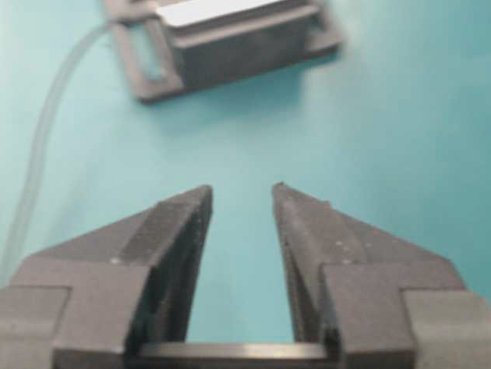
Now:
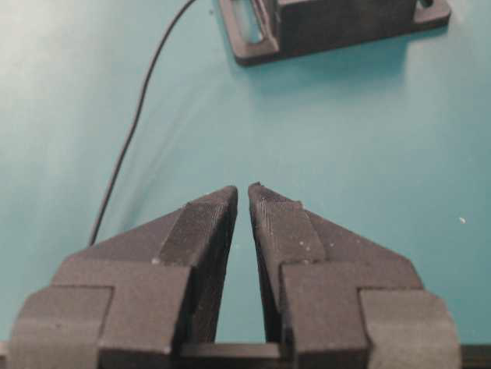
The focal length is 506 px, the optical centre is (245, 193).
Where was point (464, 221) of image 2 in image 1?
hidden
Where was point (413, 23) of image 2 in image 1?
[307, 52]
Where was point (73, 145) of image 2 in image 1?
out of view
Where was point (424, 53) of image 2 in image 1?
[321, 79]
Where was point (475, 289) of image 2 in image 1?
hidden
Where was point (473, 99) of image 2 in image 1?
[369, 125]
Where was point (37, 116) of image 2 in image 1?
out of view
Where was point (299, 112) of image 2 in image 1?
[207, 148]
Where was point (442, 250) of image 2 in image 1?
hidden
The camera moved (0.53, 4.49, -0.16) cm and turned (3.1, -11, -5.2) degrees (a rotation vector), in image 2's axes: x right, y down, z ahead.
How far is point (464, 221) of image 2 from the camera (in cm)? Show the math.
Match in image 1: hidden, so can't triangulate
Estimated depth ≈ 30.2 cm
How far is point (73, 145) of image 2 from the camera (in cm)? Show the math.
Match in image 1: out of view, so can't triangulate
Estimated depth ≈ 34.2 cm
